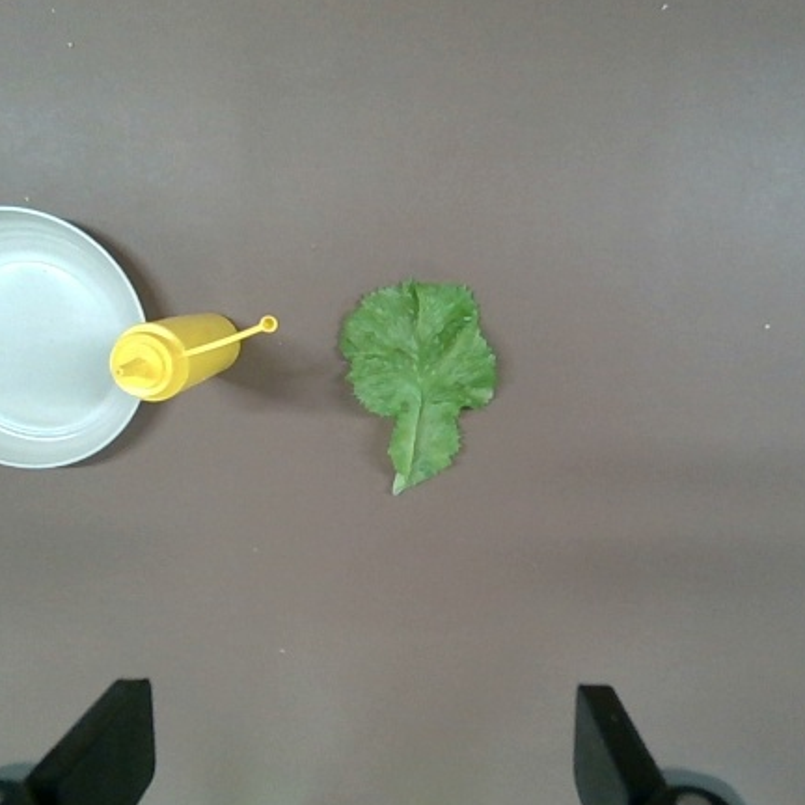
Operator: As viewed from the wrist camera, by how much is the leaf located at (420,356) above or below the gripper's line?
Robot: 7.7 centimetres up
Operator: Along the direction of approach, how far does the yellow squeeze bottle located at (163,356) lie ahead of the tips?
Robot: around 27.1 centimetres
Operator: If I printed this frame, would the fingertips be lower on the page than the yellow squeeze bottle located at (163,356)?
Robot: yes
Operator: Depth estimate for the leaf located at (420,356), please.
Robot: around 55.8 centimetres
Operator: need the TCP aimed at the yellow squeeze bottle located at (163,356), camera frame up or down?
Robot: up
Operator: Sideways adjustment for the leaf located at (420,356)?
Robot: 1.6 centimetres right
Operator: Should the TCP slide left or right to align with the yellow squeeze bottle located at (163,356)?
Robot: left
